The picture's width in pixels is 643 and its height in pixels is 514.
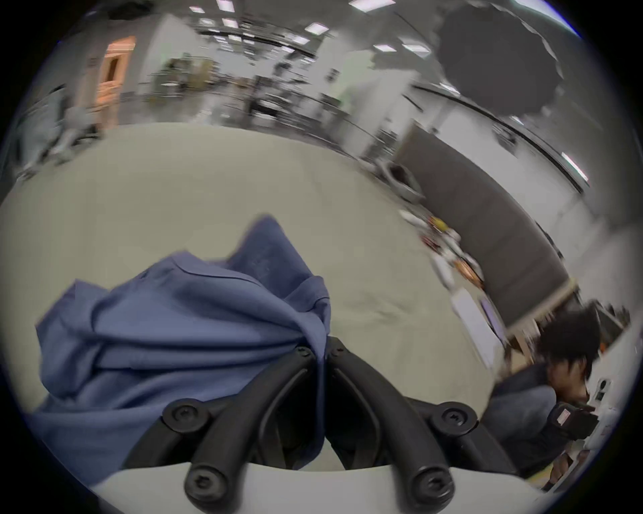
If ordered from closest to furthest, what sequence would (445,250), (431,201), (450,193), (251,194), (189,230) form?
(189,230) < (251,194) < (445,250) < (450,193) < (431,201)

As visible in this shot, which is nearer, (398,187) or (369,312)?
(369,312)

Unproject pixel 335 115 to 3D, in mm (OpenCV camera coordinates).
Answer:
(297, -3065, 3337)

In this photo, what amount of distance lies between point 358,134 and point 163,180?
3163mm

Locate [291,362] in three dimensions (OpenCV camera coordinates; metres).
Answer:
(-0.014, 0.050, 0.081)

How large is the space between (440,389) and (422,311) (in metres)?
0.156

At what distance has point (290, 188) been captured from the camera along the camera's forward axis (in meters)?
0.421

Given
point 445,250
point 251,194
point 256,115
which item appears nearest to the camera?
point 251,194

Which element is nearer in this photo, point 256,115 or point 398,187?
point 398,187

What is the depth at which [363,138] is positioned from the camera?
8.225ft

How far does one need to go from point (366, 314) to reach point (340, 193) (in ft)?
1.193

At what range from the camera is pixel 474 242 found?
2.120 feet

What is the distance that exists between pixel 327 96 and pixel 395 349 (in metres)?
3.994

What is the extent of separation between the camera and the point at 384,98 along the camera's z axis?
2051 millimetres

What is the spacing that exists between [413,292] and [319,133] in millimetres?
4363

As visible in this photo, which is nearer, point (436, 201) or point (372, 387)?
point (372, 387)

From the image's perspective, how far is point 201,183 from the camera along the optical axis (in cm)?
30.4

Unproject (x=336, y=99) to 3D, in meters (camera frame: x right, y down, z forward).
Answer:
(0.271, -2.962, 2.744)

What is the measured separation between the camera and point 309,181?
1.601 feet

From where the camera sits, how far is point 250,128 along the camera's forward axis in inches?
93.25

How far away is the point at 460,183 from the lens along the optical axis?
0.675 meters

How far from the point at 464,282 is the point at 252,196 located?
68.4 centimetres

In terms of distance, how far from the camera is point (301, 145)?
0.731 m
